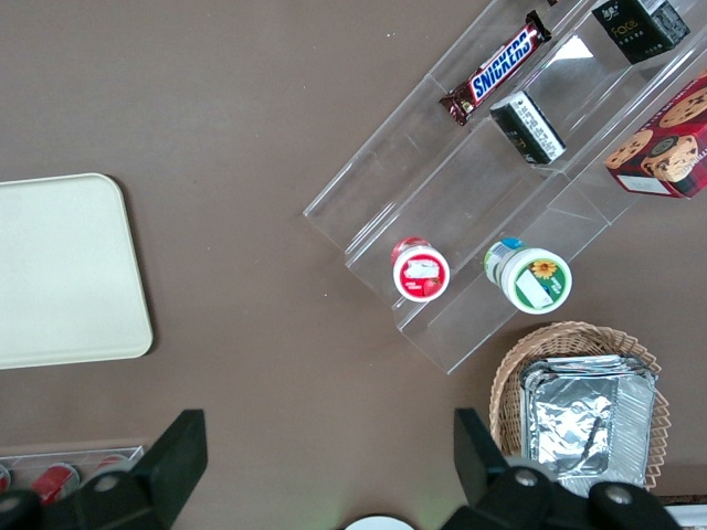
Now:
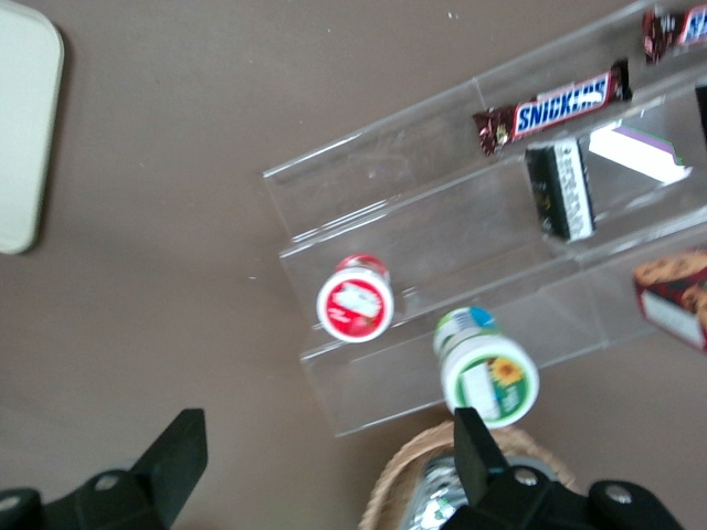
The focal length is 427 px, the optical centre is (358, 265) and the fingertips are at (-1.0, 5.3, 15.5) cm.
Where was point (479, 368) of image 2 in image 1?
[525, 274]
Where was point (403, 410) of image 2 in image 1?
[486, 334]
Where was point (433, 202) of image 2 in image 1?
[440, 178]
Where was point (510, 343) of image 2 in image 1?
[540, 250]
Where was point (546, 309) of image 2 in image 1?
[556, 218]
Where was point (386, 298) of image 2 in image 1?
[440, 259]
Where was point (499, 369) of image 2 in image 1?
[539, 268]
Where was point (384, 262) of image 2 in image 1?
[423, 237]
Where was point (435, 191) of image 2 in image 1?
[439, 169]
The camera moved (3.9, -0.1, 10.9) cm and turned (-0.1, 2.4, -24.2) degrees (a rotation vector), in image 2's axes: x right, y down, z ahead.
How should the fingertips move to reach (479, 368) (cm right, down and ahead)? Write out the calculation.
Same point in image 1: (525, 274)
Lens distortion: small
Corrected for the turn = (525, 274) rotated by (0.1, -2.4, 24.2) degrees = (487, 336)
Shift in y = 336 - 368 = -32 px
Pixels from centre = 336 - 265 = 71 px
Depth = (focal length * move down - pixels from centre * move ahead) / shift = (427 * (-0.1) - 71 * 10.9) / (-32) = (-42.7 - 773.9) / (-32) = -816.6 / (-32) = 25.5 cm
Right of the camera = (x - centre x) * depth / focal length = (479 - 358) * 25.5 / 427 = 7.2 cm
Down from the camera = (y - centre y) * depth / focal length = (368 - 265) * 25.5 / 427 = 6.2 cm
Offset = (right, down, depth) - fingertips = (7.2, 6.2, 25.5) - (-1.0, 5.3, 15.5) = (8.2, 0.9, 10.0) cm
Would closing now pinch that exact spot? no
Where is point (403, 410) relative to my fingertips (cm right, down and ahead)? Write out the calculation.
Same point in image 1: (486, 334)
Lens distortion: small
Corrected for the turn = (486, 334) rotated by (0.1, -2.4, 24.2) degrees = (428, 375)
Shift in y = 375 - 410 = -35 px
Pixels from centre = 375 - 265 = 110 px
Depth = (focal length * move down - pixels from centre * move ahead) / shift = (427 * (-0.1) - 110 * 10.9) / (-35) = (-42.7 - 1199) / (-35) = -1241.7 / (-35) = 35.5 cm
Right of the camera = (x - centre x) * depth / focal length = (403 - 358) * 35.5 / 427 = 3.7 cm
Down from the camera = (y - centre y) * depth / focal length = (410 - 265) * 35.5 / 427 = 12.1 cm
Offset = (right, down, depth) - fingertips = (3.7, 12.1, 35.5) - (-1.0, 5.3, 15.5) = (4.7, 6.8, 20.0) cm
Would closing now pinch that exact spot? no
